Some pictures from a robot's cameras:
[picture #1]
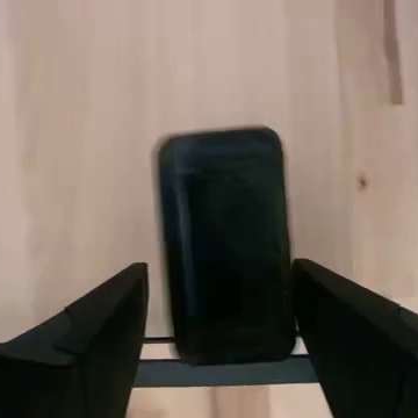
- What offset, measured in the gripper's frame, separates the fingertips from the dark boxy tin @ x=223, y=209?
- Should be 0.2 cm left, 2.6 cm up and 1.3 cm back.
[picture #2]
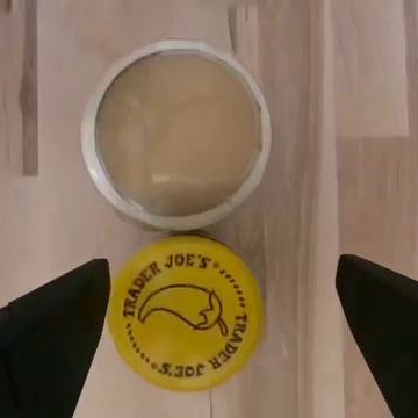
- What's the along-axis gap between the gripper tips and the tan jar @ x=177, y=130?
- 2.0 cm from the fingertips.
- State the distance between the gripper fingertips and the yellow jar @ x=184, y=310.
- Around 1.6 cm, I'd say.
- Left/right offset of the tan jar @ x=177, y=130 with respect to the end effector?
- My estimate is 1.4 cm left.
